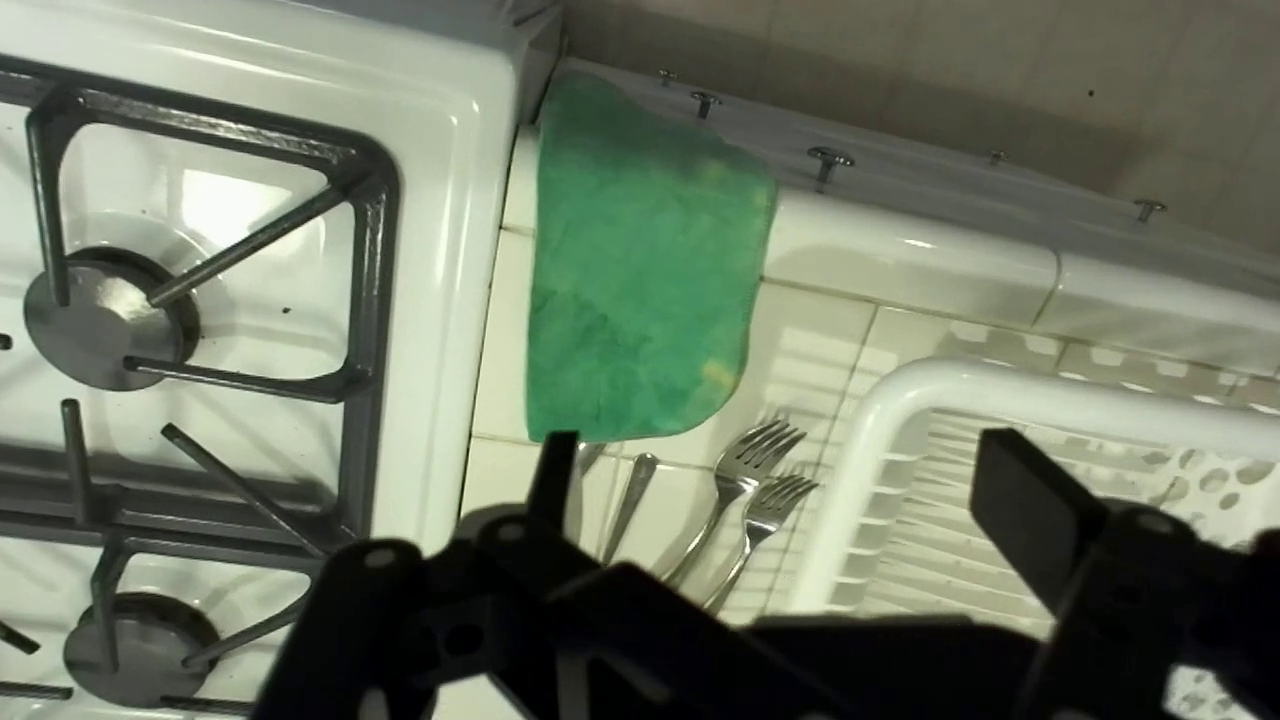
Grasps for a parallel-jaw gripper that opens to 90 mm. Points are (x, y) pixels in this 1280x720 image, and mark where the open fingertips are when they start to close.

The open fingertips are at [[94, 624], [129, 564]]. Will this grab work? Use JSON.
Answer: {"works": false, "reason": "slips"}

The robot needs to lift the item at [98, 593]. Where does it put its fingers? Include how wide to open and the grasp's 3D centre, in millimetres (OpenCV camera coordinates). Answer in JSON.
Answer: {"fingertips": [[75, 611], [142, 617]], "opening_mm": 34, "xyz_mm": [-300, 140, 412]}

